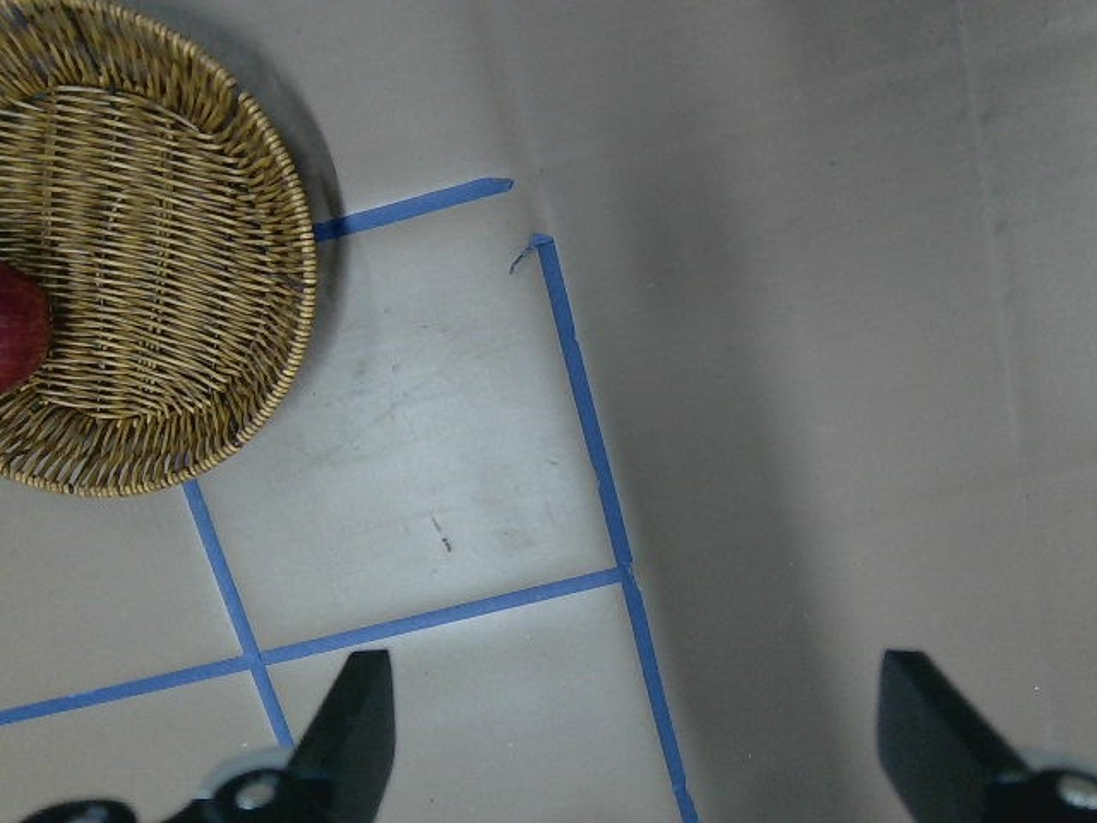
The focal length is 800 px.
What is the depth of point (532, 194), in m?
0.42
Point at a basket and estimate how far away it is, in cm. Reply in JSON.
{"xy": [155, 210], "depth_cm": 41.8}
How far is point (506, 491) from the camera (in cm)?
46.2
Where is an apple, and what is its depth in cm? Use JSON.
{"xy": [24, 307], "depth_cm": 40.0}
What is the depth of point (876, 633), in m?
0.48
